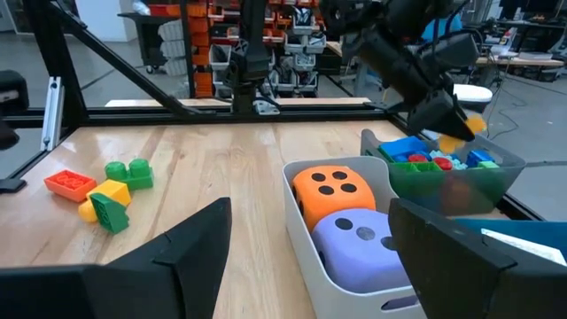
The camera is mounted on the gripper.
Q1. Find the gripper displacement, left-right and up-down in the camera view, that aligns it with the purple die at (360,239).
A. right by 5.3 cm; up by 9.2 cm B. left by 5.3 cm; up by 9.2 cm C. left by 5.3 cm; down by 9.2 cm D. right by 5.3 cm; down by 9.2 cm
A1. D. right by 5.3 cm; down by 9.2 cm

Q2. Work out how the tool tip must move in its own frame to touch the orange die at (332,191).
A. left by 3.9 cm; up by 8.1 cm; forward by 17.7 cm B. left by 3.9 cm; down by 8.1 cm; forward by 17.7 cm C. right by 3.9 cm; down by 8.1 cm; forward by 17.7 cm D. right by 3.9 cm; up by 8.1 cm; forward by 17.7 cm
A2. C. right by 3.9 cm; down by 8.1 cm; forward by 17.7 cm

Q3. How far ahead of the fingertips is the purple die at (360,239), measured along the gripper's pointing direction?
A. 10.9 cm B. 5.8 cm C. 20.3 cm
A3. A. 10.9 cm

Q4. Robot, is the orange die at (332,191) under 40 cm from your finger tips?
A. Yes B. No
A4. A. Yes

